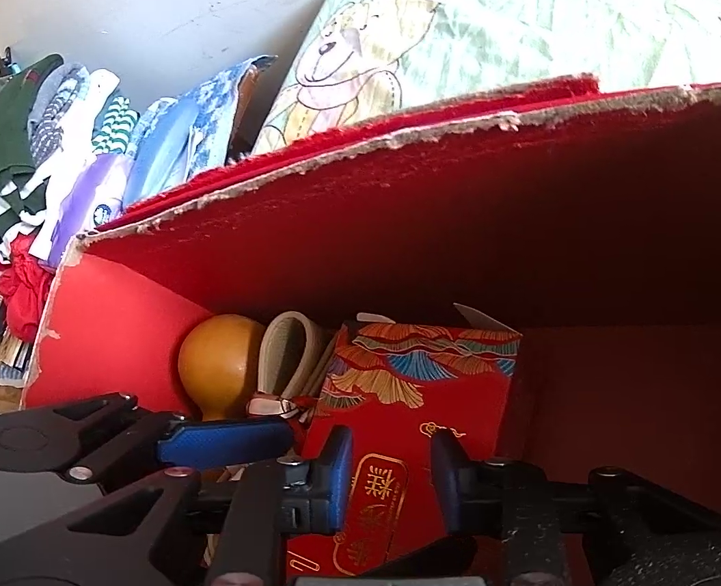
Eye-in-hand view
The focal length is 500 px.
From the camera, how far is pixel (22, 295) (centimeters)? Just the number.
53.5
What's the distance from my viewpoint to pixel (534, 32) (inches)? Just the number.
11.6
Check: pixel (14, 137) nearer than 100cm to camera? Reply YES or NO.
YES
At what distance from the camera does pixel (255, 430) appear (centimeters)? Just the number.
19.8
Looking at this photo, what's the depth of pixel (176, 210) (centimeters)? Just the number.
17.5
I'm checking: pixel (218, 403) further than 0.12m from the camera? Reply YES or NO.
YES
